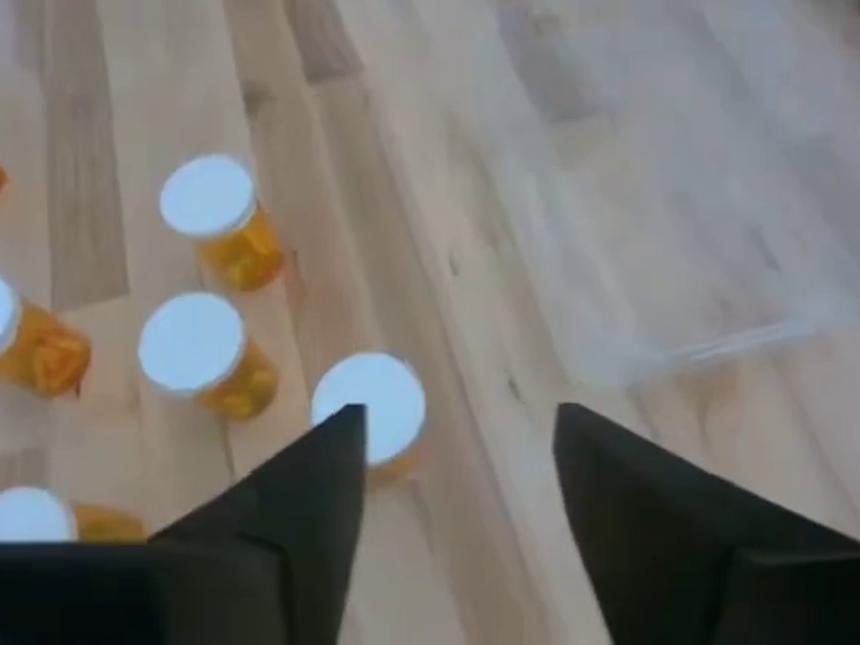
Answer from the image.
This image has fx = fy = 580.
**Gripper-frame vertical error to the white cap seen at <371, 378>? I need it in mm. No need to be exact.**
45 millimetres down

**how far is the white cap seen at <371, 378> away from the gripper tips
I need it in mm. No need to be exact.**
125 millimetres

